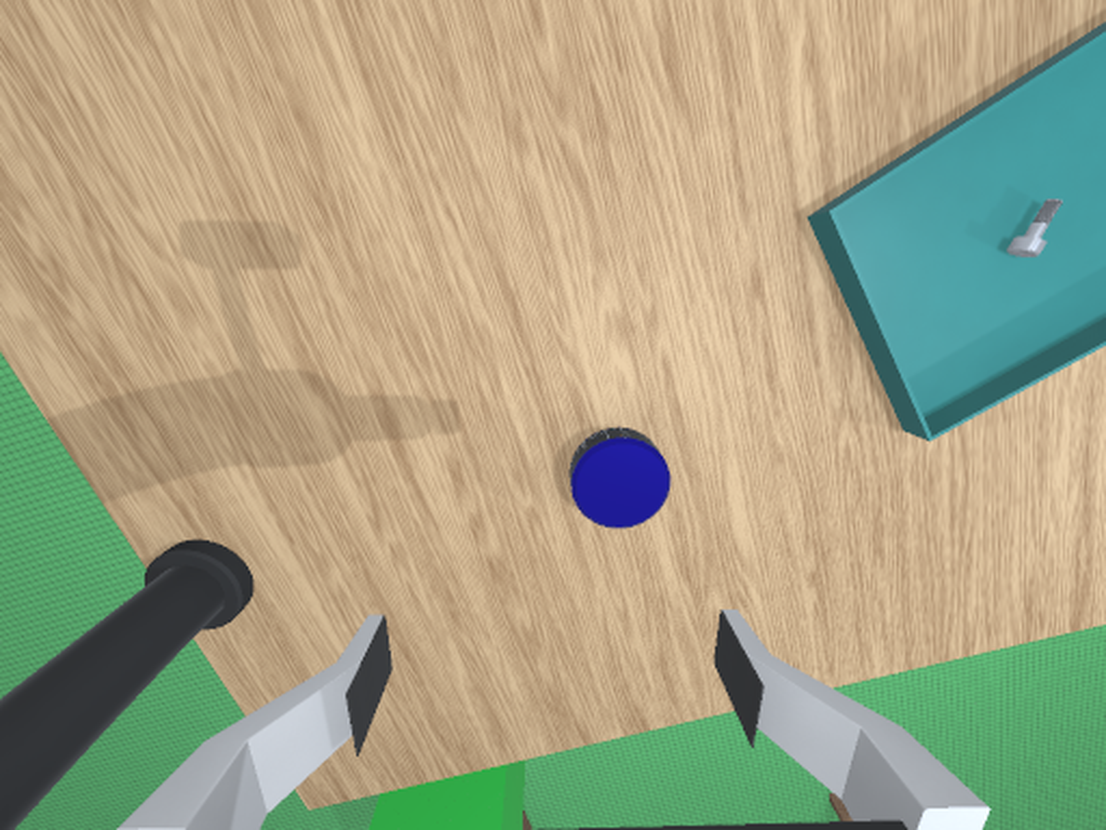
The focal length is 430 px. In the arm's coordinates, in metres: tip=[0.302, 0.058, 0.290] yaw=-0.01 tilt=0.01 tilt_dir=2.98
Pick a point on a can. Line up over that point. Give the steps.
Can: at (618, 478)
Spot straight below the gripper: (549, 411)
Gap right in the image ≈ 0.057 m
Gap up in the image ≈ -0.049 m
Image right, in the arm's axes = (cos(yaw), sin(yaw)) = (cos(-0.01), sin(-0.01)) = (1.000, -0.010)
Image up, in the arm's axes = (-sin(yaw), cos(yaw)) = (0.010, 1.000)
Move = gap right · image right + gap up · image up = 0.057 · (1.000, -0.010) + (-0.049) · (0.010, 1.000) = (0.057, -0.050) m
New position = tip + move = (0.302, 0.058) + (0.057, -0.050) = (0.359, 0.008) m
Distance to move = √(0.057² + (-0.050)²) = 0.076 m
Already lined up (within 0.02 m)? 0.076 ≥ 0.02, so no
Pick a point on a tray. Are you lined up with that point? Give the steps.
Tray: at (960, 238)
Spot straight below the gripper: (549, 411)
Gap right in the image ≈ 0.326 m
Gap up in the image ≈ 0.140 m
Image right, in the arm's axes = (cos(yaw), sin(yaw)) = (cos(-0.01), sin(-0.01)) = (1.000, -0.010)
Image up, in the arm's axes = (-sin(yaw), cos(yaw)) = (0.010, 1.000)
Move = gap right · image right + gap up · image up = 0.326 · (1.000, -0.010) + 0.140 · (0.010, 1.000) = (0.327, 0.137) m
New position = tip + move = (0.302, 0.058) + (0.327, 0.137) = (0.629, 0.195) m
Distance to move = √(0.327² + 0.137²) = 0.355 m
Lined up (within 0.02 m)? 0.355 ≥ 0.02, so no
